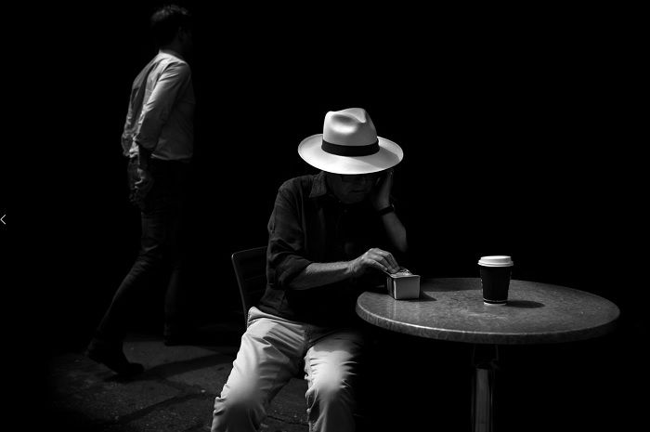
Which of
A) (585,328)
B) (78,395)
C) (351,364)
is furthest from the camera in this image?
(78,395)

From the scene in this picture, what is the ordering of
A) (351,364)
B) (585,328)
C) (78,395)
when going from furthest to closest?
(78,395) → (351,364) → (585,328)

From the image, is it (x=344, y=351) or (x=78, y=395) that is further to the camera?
(x=78, y=395)

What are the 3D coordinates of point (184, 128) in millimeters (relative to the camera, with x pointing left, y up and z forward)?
(918, 570, 4277)

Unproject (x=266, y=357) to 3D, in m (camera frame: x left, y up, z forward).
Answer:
(0.22, -0.54, 2.49)

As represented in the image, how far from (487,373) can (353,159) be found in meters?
0.97

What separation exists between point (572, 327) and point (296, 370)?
1120 mm

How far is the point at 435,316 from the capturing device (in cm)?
208

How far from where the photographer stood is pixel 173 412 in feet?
11.7

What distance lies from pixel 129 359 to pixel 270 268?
85.3 inches

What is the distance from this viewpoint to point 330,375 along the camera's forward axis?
2.33 meters

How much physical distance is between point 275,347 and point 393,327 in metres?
0.67

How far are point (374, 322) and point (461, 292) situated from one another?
52 centimetres

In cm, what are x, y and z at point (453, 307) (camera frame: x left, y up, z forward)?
(-44, -31, 222)

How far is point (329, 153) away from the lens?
271 centimetres

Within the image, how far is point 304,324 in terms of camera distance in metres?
2.65

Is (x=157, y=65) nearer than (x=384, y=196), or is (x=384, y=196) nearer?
(x=384, y=196)

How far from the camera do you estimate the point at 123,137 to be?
13.7 feet

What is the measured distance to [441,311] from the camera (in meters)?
2.15

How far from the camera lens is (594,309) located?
218 centimetres

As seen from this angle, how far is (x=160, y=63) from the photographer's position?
4.11m

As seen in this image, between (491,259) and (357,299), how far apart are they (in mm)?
597

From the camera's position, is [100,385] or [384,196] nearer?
[384,196]
